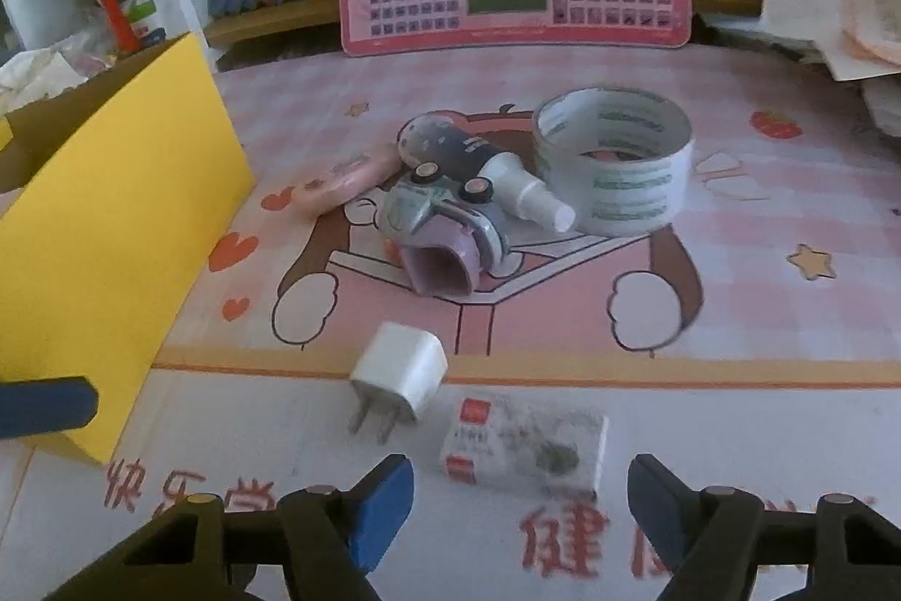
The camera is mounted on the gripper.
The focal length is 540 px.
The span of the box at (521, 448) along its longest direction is 5 cm.
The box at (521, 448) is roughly 3 cm across.
